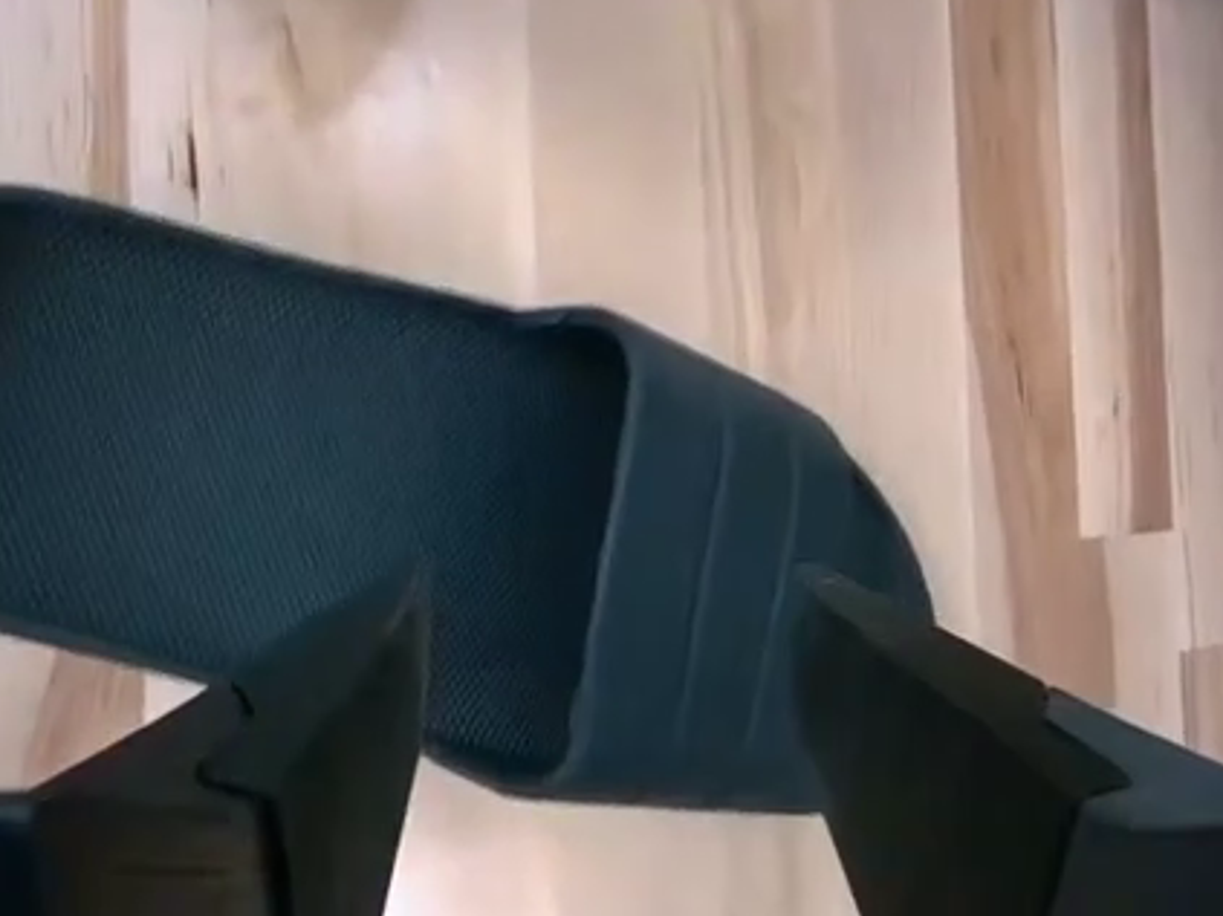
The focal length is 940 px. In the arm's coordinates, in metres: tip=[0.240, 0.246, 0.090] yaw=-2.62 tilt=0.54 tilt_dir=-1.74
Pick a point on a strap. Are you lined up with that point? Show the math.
Strap: pixel (721, 602)
Going straight down, the gripper lands at: (464, 574)
Offset right in the image ≈ 0.044 m
Offset up in the image ≈ -0.006 m
Image right, in the arm's axes = (cos(yaw), sin(yaw)) = (cos(-2.62), sin(-2.62)) = (-0.867, -0.498)
Image up, in the arm's axes = (-sin(yaw), cos(yaw)) = (0.498, -0.867)
Move = offset right * image right + offset up * image up = 0.044 * (-0.867, -0.498) + (-0.006) * (0.498, -0.867) = (-0.041, -0.017) m
Target = tip + move = (0.240, 0.246) + (-0.041, -0.017) = (0.199, 0.229) m
Distance to move = sqrt((-0.041)^2 + (-0.017)^2) = 0.044 m
Lined up (within 0.02 m)? 0.044 >= 0.02, so no
